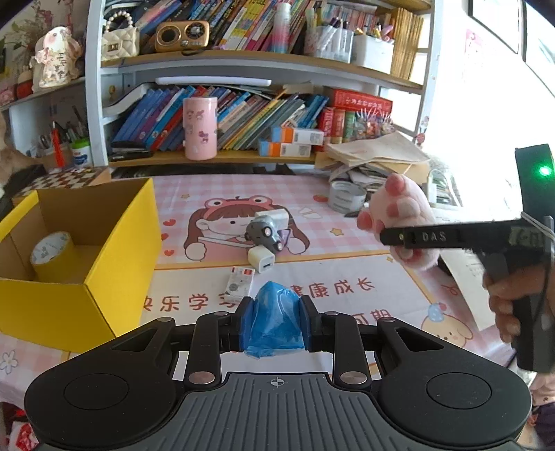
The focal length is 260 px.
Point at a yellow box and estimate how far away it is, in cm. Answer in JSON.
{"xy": [83, 243], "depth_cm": 35.4}
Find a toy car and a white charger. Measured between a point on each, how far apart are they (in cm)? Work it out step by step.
Toy car: pixel (265, 232), depth ≈ 35.6 cm
White charger: pixel (260, 260), depth ≈ 35.1 cm
Difference in the image plane ≈ 3.9 cm
Depth difference = 35.6 - 35.1 = 0.5 cm
Straight-line distance = √(difference in the image plane² + depth difference²) = √(3.9² + 0.5²) = 3.9 cm
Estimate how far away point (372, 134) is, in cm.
68.4
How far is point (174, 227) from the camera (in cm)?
43.6
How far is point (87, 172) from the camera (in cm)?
51.0
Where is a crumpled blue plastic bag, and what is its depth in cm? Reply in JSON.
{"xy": [273, 324], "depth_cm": 12.5}
